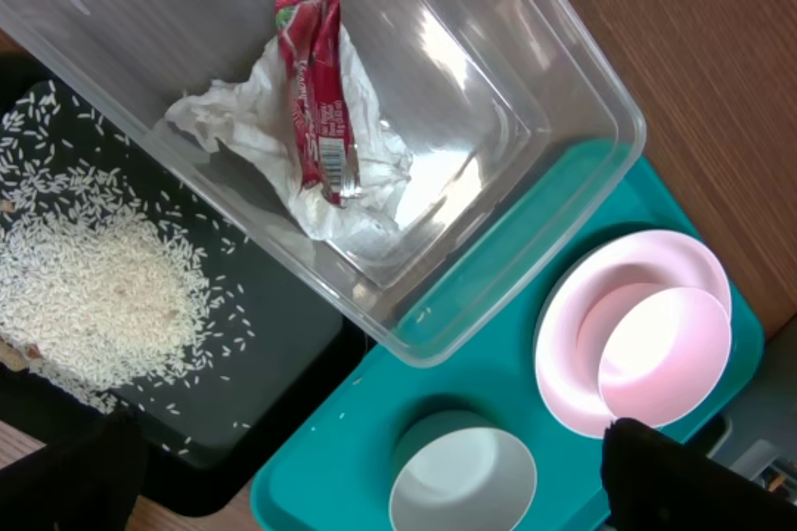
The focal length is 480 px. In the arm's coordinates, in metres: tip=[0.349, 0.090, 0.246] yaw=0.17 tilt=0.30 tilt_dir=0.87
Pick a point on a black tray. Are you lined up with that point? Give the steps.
Black tray: at (288, 375)
Where the gripper would land: (294, 232)
Gap right in the picture ≈ -0.006 m
Gap up in the picture ≈ -0.116 m
Picture right, in the arm's axes = (cos(yaw), sin(yaw)) = (cos(0.17), sin(0.17)) = (0.986, 0.169)
Picture up, in the arm's axes = (-sin(yaw), cos(yaw)) = (-0.169, 0.986)
Move = gap right × picture right + gap up × picture up = -0.006 × (0.986, 0.169) + (-0.116) × (-0.169, 0.986) = (0.014, -0.115) m
Target = tip + move = (0.349, 0.090) + (0.014, -0.115) = (0.363, -0.025) m
Length of the move = √(0.014² + (-0.115)²) = 0.116 m
Lined up (within 0.02 m)? 0.116 ≥ 0.02, so no
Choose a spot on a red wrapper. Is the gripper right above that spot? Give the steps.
Red wrapper: at (323, 145)
Where the gripper would land: (294, 232)
Gap right in the picture ≈ 0.017 m
Gap up in the picture ≈ 0.053 m
Picture right, in the arm's axes = (cos(yaw), sin(yaw)) = (cos(0.17), sin(0.17)) = (0.986, 0.169)
Picture up, in the arm's axes = (-sin(yaw), cos(yaw)) = (-0.169, 0.986)
Move = gap right × picture right + gap up × picture up = 0.017 × (0.986, 0.169) + 0.053 × (-0.169, 0.986) = (0.008, 0.055) m
Target = tip + move = (0.349, 0.090) + (0.008, 0.055) = (0.357, 0.145) m
Length of the move = √(0.008² + 0.055²) = 0.056 m
Lined up (within 0.02 m)? 0.056 ≥ 0.02, so no
